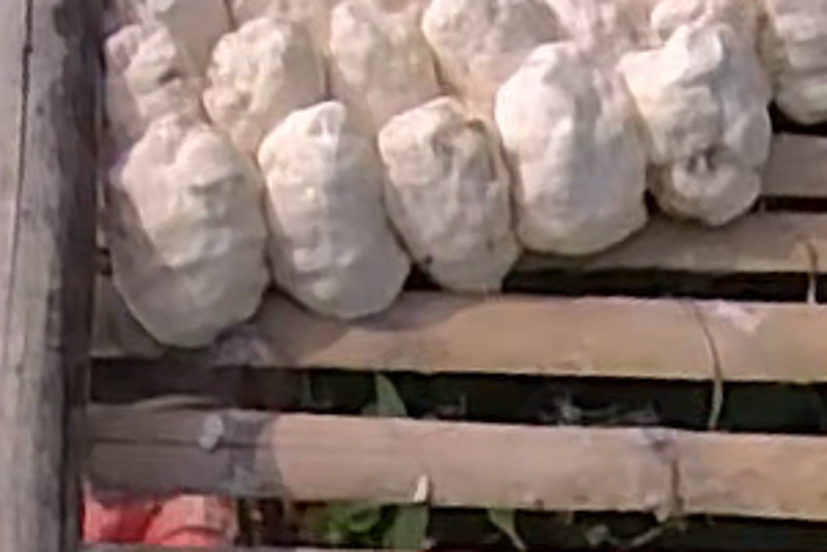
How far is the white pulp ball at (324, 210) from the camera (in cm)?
81.0
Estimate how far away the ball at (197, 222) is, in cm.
79.7
